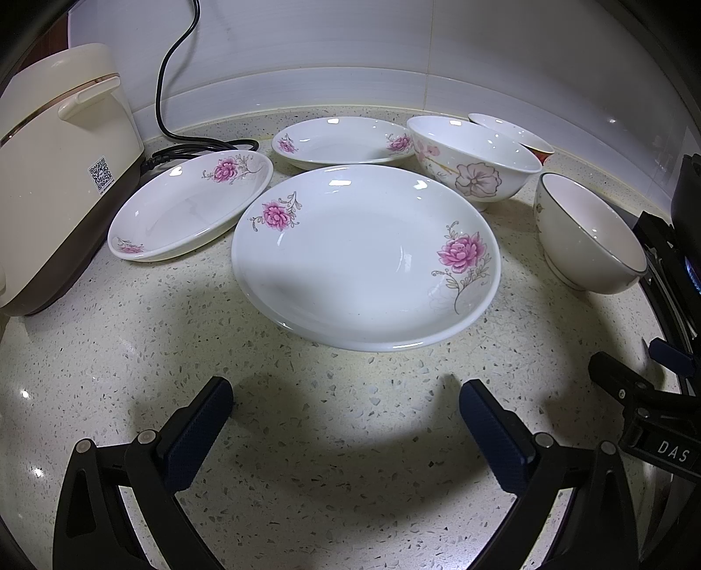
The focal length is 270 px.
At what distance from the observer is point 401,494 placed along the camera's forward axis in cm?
9.2

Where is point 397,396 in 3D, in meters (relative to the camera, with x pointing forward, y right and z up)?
(0.120, 0.023, -0.046)

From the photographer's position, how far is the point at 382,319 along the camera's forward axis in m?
0.145

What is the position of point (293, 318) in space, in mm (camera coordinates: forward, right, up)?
(127, -26, -9)

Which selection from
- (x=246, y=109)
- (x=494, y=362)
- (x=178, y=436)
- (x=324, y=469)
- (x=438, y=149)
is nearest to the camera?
(x=178, y=436)

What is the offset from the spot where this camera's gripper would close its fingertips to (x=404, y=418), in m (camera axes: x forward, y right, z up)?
(-0.017, 0.026, -0.020)

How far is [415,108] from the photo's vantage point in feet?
0.927

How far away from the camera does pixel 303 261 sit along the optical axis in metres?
0.170

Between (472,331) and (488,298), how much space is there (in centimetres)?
2.8

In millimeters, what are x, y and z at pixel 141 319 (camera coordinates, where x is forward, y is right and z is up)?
(141, -138, -14)

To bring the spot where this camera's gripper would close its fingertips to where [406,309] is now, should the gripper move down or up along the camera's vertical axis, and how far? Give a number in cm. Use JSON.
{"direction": "up", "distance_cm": 2.9}

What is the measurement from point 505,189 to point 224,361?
22.2 cm

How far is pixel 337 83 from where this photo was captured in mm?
257

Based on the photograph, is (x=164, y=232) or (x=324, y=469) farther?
(x=164, y=232)

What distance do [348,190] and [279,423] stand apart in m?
0.173

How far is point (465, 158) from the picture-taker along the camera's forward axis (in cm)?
15.6

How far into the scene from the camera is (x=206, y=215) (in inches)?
8.07

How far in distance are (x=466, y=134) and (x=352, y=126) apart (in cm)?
15.0

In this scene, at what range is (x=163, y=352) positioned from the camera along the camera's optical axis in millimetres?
129

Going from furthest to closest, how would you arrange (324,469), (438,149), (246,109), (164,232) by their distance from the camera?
(246,109), (164,232), (438,149), (324,469)

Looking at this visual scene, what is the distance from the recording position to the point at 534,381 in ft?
0.398

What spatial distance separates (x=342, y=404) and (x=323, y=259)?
9.2cm

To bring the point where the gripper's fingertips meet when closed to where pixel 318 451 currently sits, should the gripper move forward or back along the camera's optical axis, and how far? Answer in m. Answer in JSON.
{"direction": "back", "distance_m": 0.026}

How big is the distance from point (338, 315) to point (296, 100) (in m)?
0.298

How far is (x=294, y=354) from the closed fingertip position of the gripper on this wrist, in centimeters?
2.8

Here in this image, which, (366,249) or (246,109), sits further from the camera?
(246,109)

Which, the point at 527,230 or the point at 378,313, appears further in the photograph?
the point at 527,230
